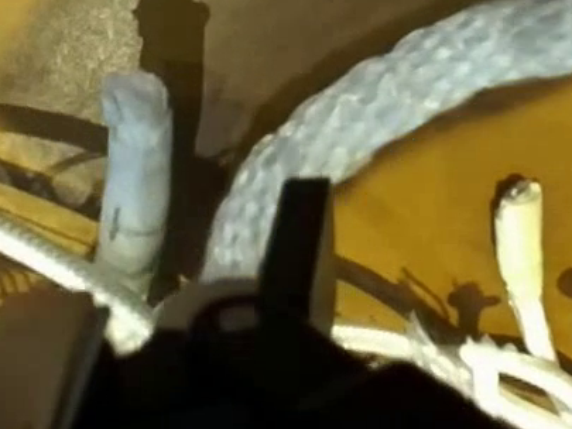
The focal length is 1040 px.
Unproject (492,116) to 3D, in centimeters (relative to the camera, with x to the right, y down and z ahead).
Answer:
(4.5, -2.1, 22.2)

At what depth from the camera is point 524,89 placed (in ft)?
0.716

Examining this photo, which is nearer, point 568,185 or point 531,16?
point 531,16

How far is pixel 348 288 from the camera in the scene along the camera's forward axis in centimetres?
24.9

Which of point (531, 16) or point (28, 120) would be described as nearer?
point (531, 16)

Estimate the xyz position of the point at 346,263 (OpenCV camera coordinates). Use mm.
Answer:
(15, 11, 245)

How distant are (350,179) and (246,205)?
0.080 ft

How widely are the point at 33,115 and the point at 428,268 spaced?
0.095 m

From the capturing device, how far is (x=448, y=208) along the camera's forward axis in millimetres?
235

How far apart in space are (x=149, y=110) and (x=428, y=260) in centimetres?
7.4

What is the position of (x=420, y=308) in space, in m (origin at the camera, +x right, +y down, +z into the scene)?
(0.033, 0.022, 0.251)

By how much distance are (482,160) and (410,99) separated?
2.7cm

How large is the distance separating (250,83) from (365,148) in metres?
0.028

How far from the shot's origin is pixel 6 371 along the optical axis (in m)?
0.109

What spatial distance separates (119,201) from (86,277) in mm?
20

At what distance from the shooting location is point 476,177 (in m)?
0.231

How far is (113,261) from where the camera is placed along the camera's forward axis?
24.0 cm

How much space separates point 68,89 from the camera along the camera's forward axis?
0.225 metres

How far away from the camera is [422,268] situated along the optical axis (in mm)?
245

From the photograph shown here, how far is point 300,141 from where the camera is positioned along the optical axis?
0.221m
